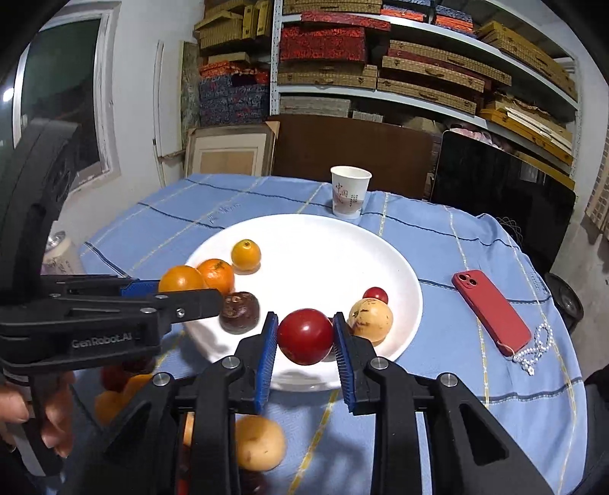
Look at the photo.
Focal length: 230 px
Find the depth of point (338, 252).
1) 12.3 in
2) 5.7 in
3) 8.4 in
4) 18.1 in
1)
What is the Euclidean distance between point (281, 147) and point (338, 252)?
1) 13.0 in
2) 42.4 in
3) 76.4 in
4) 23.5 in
2)
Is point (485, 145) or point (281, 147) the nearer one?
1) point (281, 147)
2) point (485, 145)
2)
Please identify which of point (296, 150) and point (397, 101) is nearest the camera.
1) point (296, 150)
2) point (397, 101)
2)
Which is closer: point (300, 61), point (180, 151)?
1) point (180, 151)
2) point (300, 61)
2)
